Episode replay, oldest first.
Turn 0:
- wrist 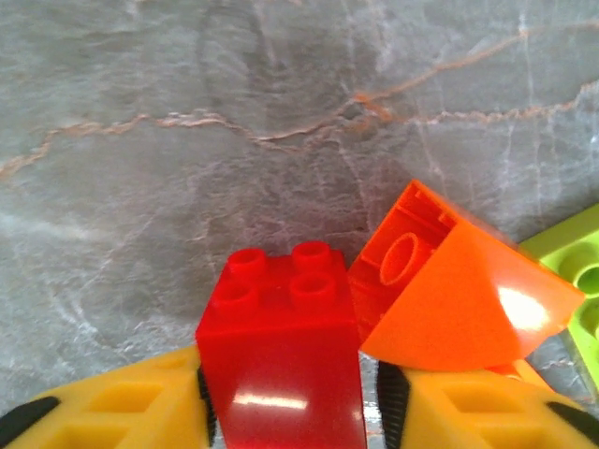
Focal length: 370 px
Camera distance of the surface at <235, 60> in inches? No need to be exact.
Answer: That's 3 inches.
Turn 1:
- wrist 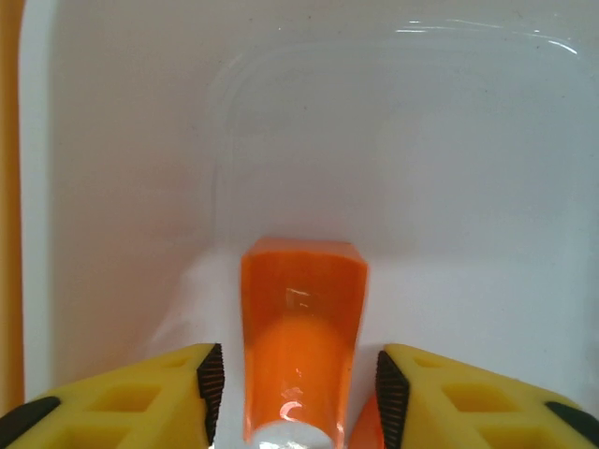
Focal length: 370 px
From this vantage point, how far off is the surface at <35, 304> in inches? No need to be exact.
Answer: The camera is 5 inches from the surface at <35, 304>.
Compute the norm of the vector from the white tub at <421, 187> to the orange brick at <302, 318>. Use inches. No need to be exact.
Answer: I get 2 inches.
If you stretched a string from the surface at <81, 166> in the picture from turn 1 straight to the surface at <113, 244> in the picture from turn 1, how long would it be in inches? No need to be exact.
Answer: 1 inch
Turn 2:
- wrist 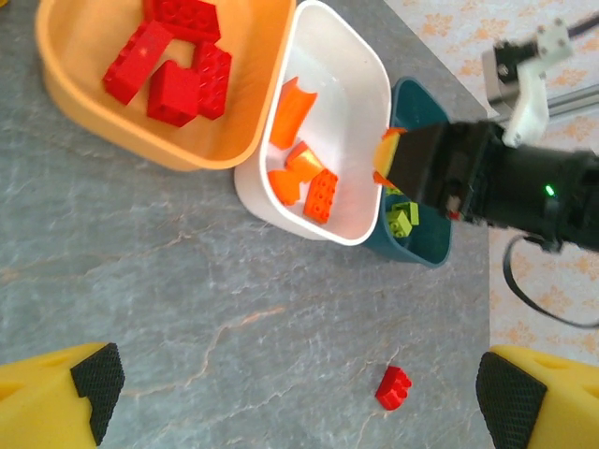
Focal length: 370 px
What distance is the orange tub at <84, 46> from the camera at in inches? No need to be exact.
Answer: Somewhere near 11 inches.
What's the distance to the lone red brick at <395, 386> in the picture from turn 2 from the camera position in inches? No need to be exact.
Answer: Approximately 19 inches.
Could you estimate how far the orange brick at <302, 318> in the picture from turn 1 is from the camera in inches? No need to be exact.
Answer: The orange brick at <302, 318> in the picture from turn 1 sits about 4 inches away.
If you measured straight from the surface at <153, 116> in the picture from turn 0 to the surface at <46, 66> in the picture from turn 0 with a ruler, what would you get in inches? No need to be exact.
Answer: My estimate is 1 inch.
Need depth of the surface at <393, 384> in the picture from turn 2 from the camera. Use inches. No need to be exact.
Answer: Approximately 19 inches.
